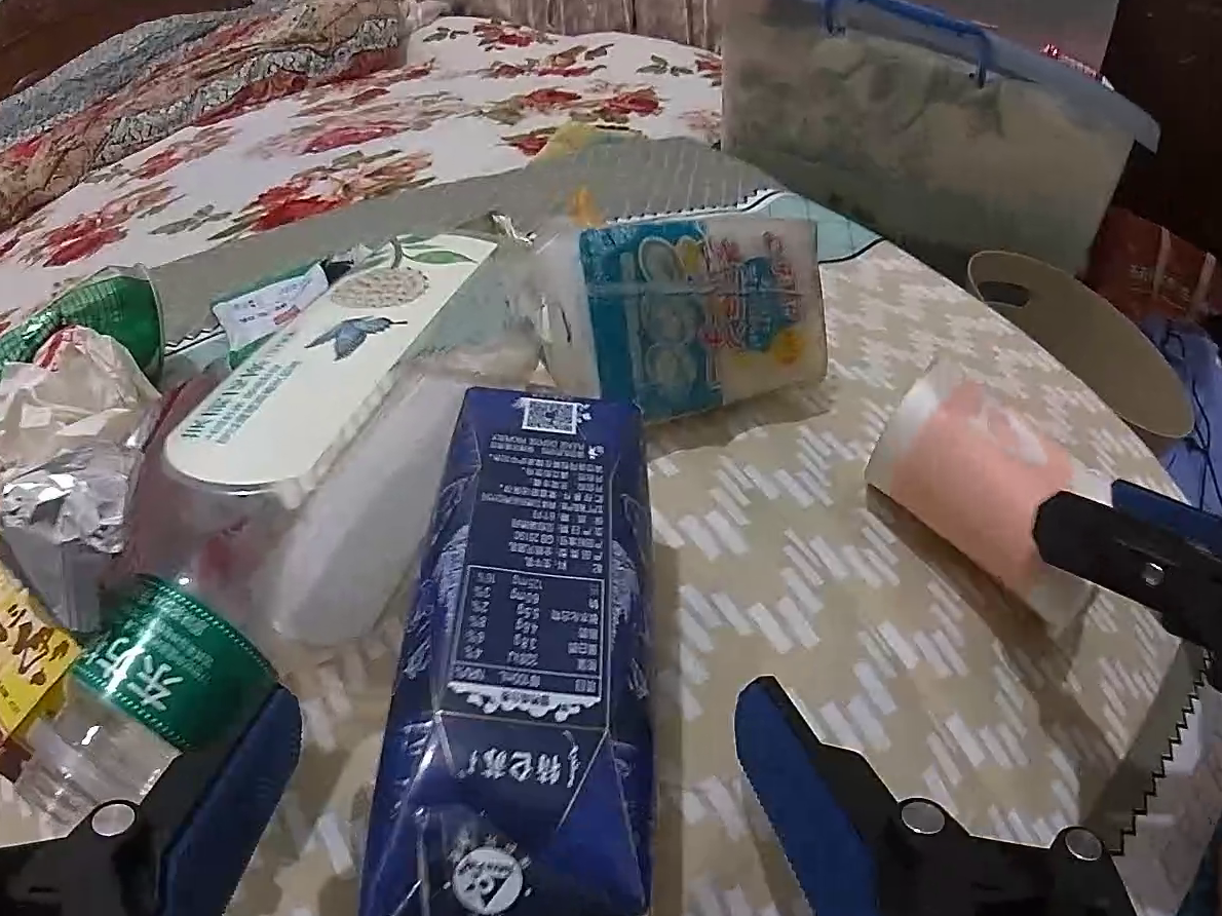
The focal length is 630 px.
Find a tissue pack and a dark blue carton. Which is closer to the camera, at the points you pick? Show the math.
Tissue pack: at (701, 312), depth ≈ 18.4 cm
Dark blue carton: at (519, 661), depth ≈ 10.5 cm
Comparison: 10.5 < 18.4
Closer to the camera: dark blue carton
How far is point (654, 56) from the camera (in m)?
0.921
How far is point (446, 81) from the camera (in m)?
0.965
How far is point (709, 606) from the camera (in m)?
0.168
